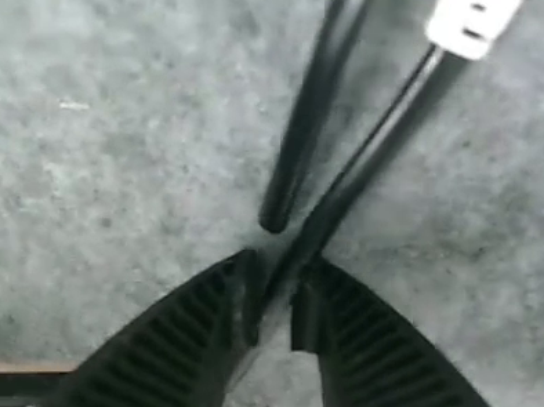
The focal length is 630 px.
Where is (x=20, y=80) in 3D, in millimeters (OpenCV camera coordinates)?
(-46, -22, 115)

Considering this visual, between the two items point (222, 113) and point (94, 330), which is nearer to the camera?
point (222, 113)

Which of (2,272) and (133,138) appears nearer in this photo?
(133,138)

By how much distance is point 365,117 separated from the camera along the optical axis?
0.367 feet

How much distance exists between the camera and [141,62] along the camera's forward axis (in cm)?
11.1

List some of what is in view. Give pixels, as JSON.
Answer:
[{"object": "black cord", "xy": [374, 149]}]

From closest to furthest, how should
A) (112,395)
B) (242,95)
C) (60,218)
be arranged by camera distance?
1. (112,395)
2. (242,95)
3. (60,218)

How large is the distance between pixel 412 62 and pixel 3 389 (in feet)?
0.43

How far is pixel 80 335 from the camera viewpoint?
0.15 metres

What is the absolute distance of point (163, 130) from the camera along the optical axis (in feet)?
0.39

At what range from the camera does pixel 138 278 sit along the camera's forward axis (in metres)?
0.14

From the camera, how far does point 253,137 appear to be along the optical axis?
117 millimetres

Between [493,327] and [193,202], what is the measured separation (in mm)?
70

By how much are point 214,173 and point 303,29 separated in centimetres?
3.4

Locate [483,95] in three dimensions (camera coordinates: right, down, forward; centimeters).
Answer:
(3.7, -1.9, 10.6)

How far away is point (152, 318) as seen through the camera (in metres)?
0.11

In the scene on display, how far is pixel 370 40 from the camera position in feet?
0.34

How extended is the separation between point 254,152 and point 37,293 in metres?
0.07
